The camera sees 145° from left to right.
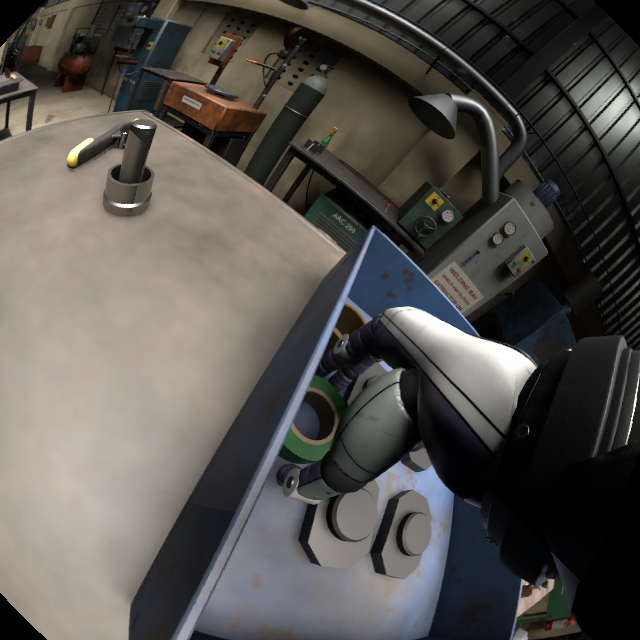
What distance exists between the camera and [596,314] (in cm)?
169.2

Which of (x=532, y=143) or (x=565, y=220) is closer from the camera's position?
(x=532, y=143)

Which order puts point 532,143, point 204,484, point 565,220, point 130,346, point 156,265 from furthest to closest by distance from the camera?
1. point 565,220
2. point 532,143
3. point 156,265
4. point 130,346
5. point 204,484

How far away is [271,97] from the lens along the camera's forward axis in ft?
5.634

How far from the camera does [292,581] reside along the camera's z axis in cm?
9.5

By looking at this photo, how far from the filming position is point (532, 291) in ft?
5.586

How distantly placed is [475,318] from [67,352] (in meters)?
3.009

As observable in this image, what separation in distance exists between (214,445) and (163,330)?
8.3cm

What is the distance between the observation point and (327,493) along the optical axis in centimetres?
9.4

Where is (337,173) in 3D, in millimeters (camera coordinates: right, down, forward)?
(112, -941, 1439)

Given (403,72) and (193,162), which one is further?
(403,72)

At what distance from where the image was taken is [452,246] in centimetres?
162.1

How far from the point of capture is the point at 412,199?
5.223 feet

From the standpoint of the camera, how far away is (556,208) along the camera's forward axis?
148.2 cm

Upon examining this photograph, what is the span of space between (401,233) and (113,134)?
60.87 inches

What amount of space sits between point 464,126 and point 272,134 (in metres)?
1.580

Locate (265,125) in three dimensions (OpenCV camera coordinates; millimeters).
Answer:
(-529, -1887, 1913)

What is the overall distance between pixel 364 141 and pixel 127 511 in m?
2.442

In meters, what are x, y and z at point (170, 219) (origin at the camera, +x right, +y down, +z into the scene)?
(-0.146, -0.098, 0.205)

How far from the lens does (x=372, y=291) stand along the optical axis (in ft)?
0.929

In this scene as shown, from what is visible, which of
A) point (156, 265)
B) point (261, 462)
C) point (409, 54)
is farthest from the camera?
point (409, 54)

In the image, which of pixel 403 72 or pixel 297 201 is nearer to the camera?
pixel 403 72

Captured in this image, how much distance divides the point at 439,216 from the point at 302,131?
150.9cm
